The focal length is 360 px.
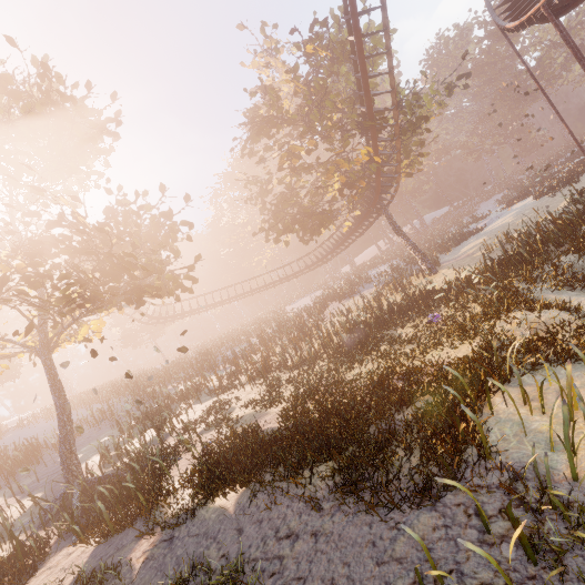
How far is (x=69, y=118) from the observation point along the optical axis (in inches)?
525

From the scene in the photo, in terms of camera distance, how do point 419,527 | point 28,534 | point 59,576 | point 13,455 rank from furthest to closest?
1. point 13,455
2. point 28,534
3. point 59,576
4. point 419,527

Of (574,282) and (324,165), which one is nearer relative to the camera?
(574,282)

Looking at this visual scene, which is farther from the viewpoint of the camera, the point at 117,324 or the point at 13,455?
the point at 117,324

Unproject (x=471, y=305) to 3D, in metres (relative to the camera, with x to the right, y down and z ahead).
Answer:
(7.86, 0.60, 15.37)

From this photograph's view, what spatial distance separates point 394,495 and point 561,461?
250 cm

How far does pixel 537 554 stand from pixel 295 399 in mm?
8926

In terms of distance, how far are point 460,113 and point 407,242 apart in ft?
207

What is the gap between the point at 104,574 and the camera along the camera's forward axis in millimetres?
7640

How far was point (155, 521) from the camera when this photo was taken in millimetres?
8525

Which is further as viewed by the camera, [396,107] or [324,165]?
[324,165]

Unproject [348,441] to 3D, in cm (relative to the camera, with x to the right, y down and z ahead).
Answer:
(130, 347, 813)

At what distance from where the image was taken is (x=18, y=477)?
18056 millimetres

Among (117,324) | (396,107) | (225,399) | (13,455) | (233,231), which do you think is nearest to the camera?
(225,399)

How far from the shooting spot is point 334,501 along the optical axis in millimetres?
6431

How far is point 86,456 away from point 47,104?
1542cm

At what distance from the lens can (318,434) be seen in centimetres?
898

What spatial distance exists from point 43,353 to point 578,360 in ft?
55.8

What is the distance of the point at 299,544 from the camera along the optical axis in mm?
5776

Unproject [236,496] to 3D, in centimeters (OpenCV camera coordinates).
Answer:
(-130, 486, 830)

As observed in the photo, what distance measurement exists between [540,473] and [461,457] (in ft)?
4.02

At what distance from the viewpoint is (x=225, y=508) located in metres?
7.90

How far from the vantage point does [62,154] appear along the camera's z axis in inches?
545
